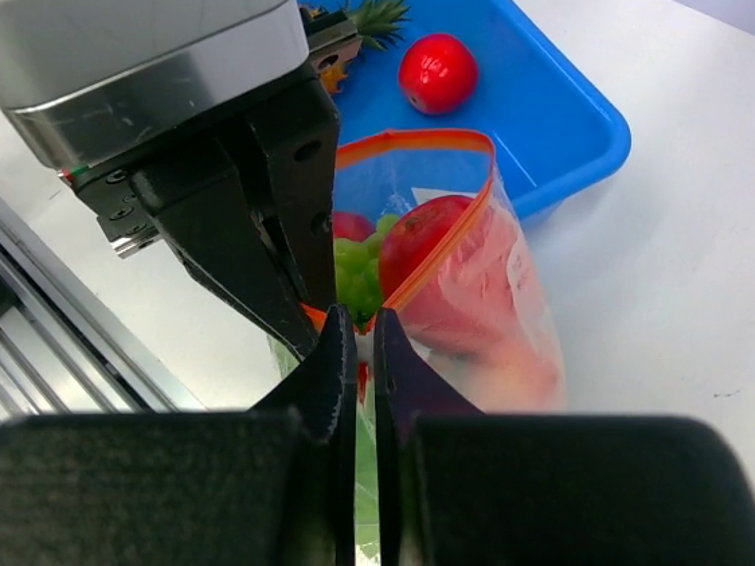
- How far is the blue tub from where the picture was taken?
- about 47.7 cm
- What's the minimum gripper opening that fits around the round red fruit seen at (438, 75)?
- about 7.6 cm
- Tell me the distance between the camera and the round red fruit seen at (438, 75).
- about 52.5 cm
